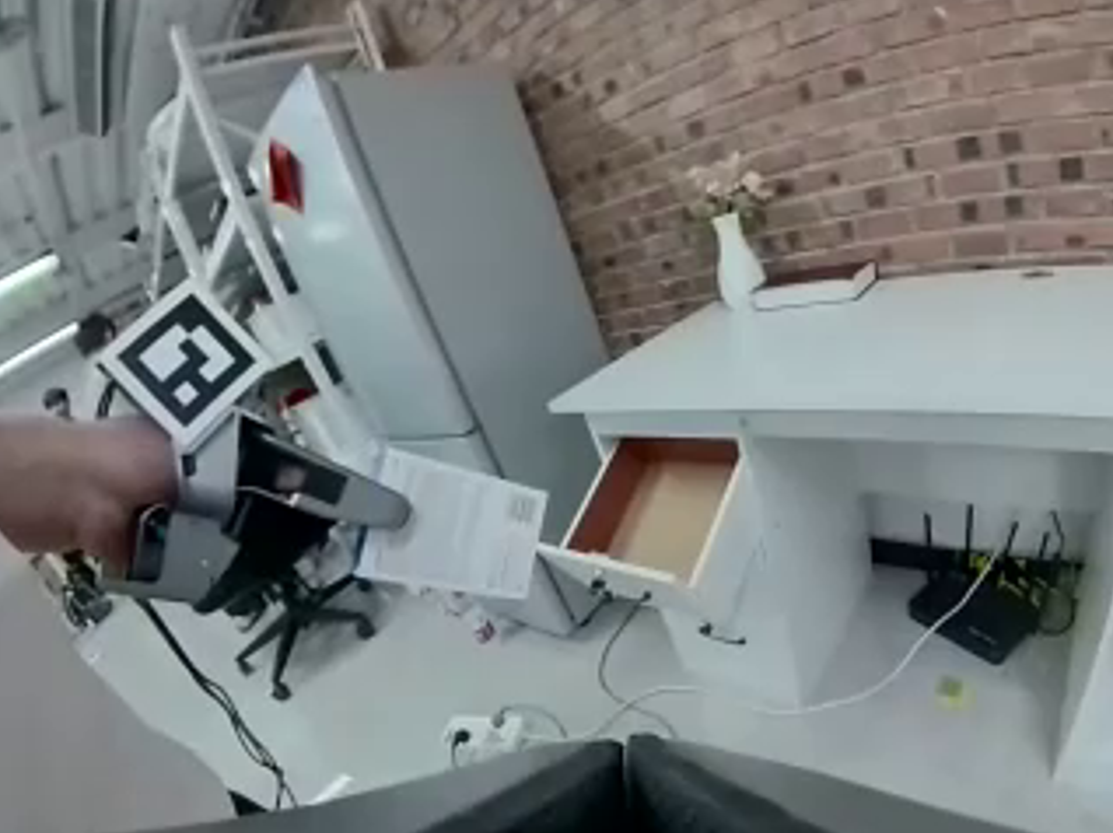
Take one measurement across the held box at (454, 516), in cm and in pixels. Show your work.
Physical size ≈ 8.6 cm
Endpoints: (441, 592), (463, 467)
Apparent size = √((463 − 441)² + (592 − 467)²) = 127 px
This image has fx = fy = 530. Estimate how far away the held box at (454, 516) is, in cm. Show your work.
Distance from the camera = focal length × physical size / apparent size = 530 × 8.6 / 127 = 35.9 cm
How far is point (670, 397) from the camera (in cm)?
81.5
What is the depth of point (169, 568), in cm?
23.1
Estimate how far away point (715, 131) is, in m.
1.05
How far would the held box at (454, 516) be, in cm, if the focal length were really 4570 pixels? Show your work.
Distance from the camera = focal length × physical size / apparent size = 4570 × 8.6 / 127 = 309.5 cm
